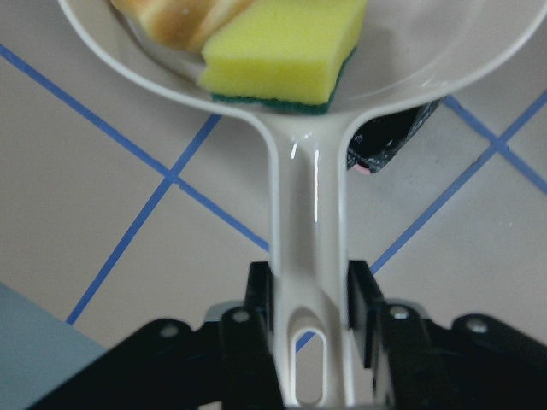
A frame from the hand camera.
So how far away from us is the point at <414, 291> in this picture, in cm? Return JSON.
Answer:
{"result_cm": 44.5}
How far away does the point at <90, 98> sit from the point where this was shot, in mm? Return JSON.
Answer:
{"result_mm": 427}
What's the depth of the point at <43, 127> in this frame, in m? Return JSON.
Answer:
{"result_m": 0.438}
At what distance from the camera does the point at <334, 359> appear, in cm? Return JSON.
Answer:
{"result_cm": 15.1}
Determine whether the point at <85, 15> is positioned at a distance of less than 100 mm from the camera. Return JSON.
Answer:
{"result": false}
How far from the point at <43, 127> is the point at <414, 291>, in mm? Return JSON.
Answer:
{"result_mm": 453}
